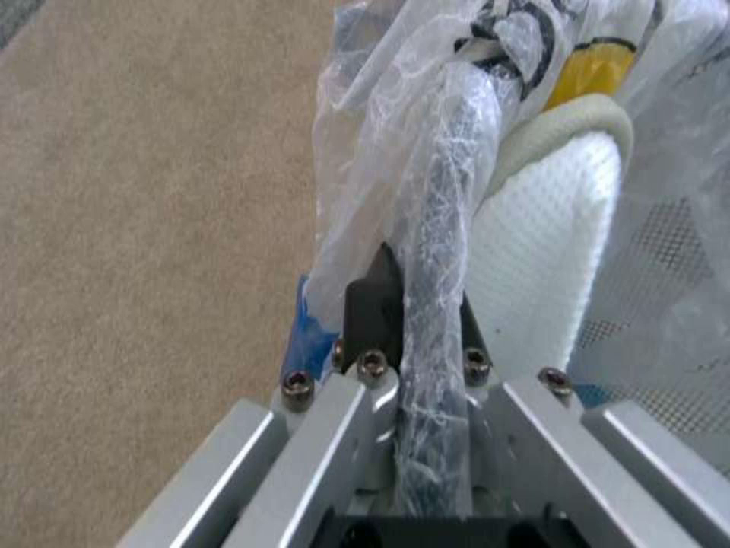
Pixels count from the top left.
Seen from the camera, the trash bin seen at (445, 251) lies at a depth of 3.6 inches.
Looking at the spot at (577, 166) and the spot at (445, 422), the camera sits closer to the spot at (445, 422).
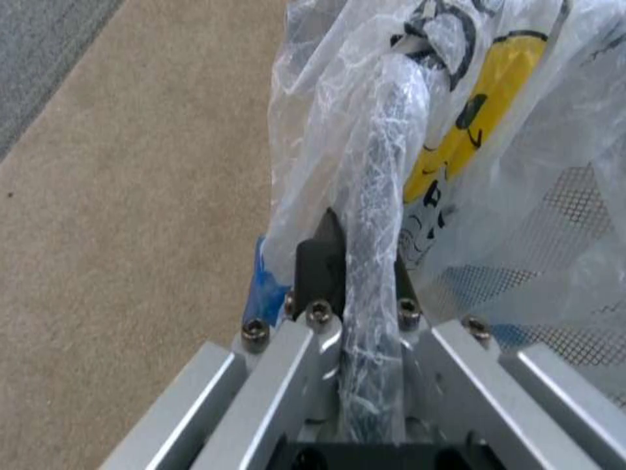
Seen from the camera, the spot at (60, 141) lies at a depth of 17.3 inches.
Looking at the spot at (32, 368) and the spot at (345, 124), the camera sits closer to the spot at (345, 124).
